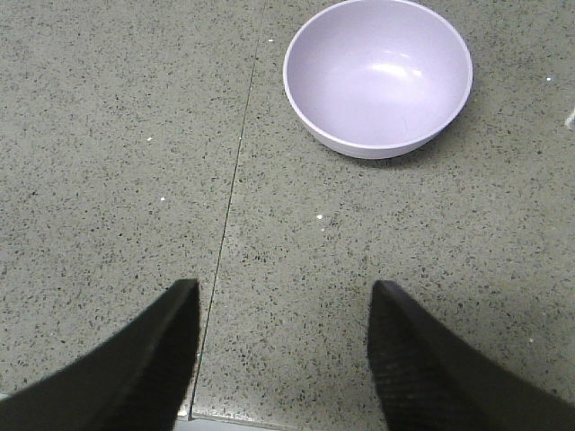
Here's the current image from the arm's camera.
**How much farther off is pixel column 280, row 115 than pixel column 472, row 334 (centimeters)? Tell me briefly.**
7.9 centimetres more distance.

